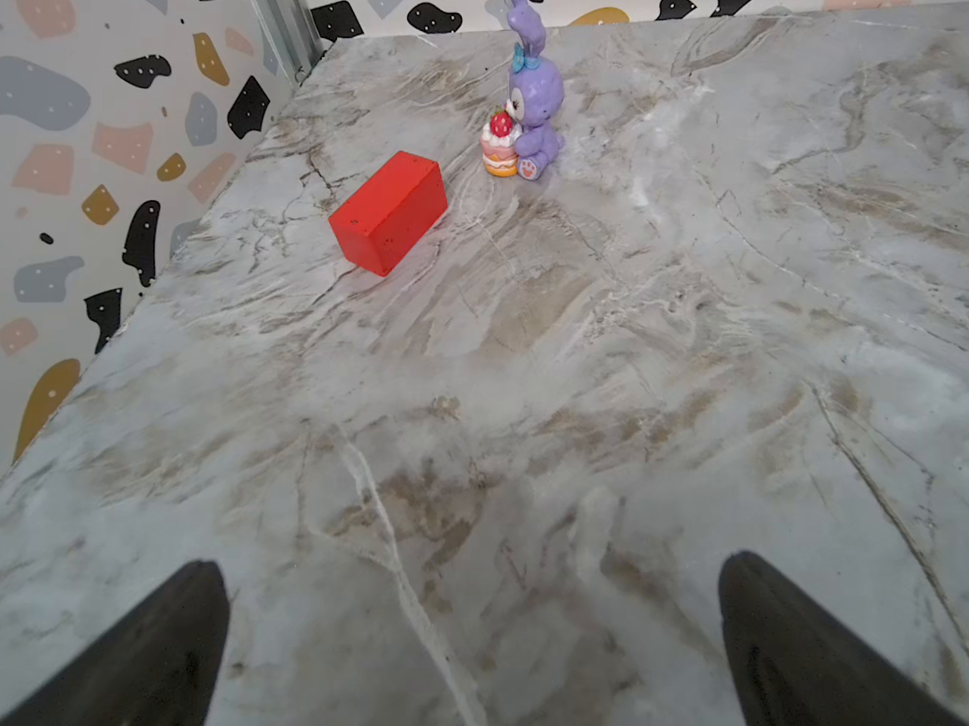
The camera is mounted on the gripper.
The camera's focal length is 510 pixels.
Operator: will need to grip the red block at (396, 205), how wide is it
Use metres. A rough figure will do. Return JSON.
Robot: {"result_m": 0.04}
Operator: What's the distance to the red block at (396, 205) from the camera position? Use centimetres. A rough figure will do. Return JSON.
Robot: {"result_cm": 25}
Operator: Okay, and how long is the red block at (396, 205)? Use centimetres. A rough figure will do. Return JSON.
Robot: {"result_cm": 6}
